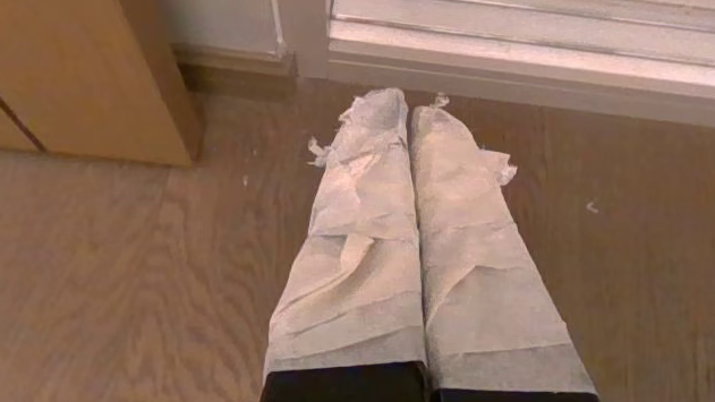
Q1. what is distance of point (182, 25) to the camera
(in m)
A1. 0.706 m.

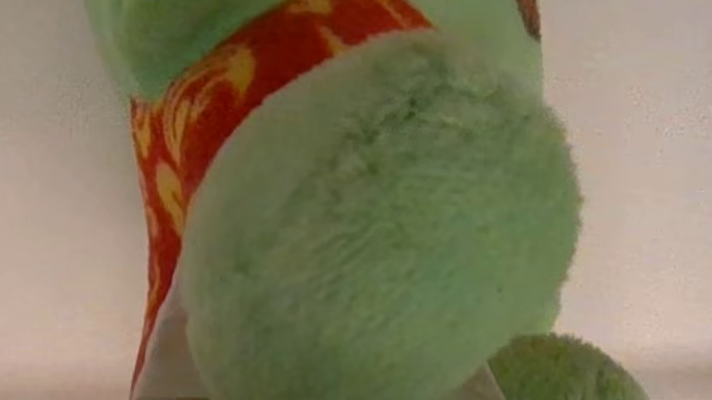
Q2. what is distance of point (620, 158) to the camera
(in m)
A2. 0.263 m.

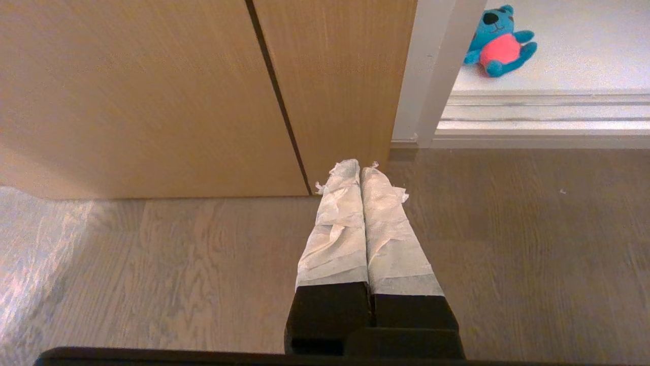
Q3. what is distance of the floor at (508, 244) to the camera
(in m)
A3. 0.701 m.

